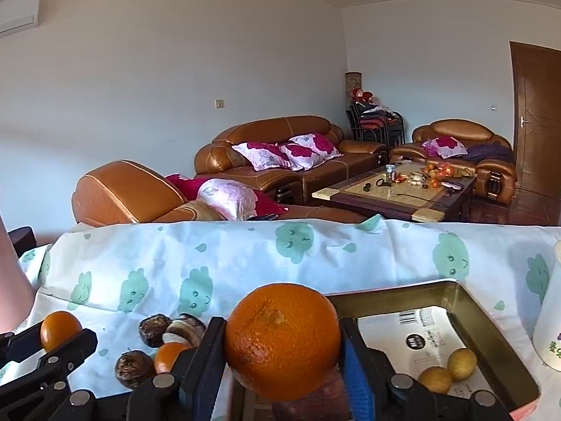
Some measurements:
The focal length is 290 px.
Edge to edge, how wide is the orange @ (282, 330)? Tell me briefly. 4.2 centimeters
closer to camera: the orange @ (282, 330) or the pink tin box? Tell me briefly. The orange, it seems.
What is the distance between the pink tin box @ (414, 324) and the orange @ (282, 330), measured point to point? Answer in a sentence. That's roughly 20.4 centimeters.
